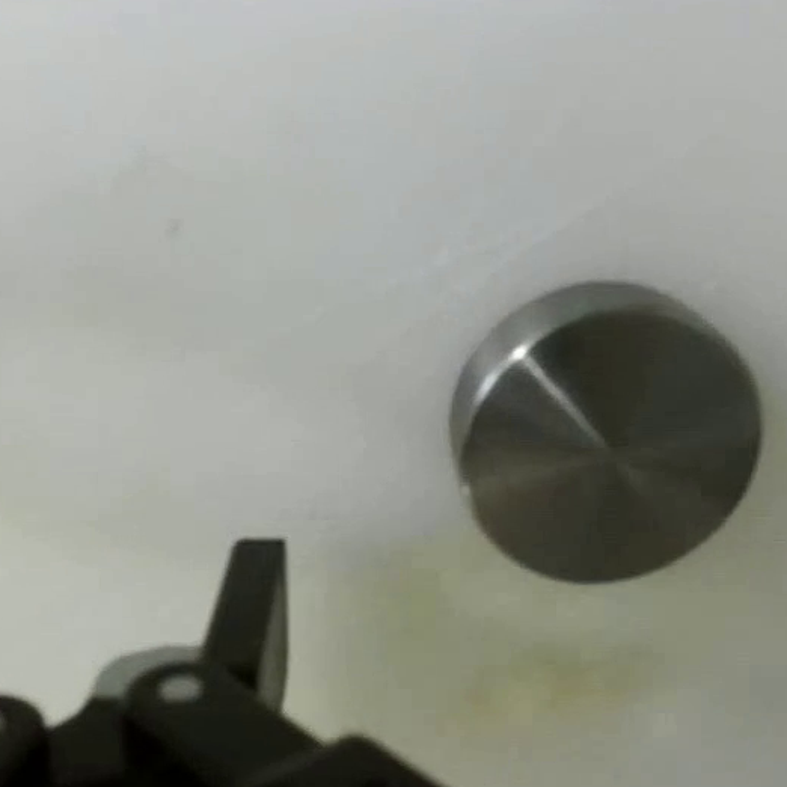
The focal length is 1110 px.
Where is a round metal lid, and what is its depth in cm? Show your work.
Location: (606, 427)
Edge pixels: (465, 487), (750, 373)
Size in pixels = √((750 − 465)² + (487 − 373)²) = 307 px
Physical size ≈ 4.5 cm
Distance from the camera = focal length × physical size ÷ size in pixels = 1110 × 4.5 ÷ 307 = 16.3 cm
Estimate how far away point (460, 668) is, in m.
0.191
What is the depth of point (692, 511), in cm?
17.2
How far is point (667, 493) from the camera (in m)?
0.170
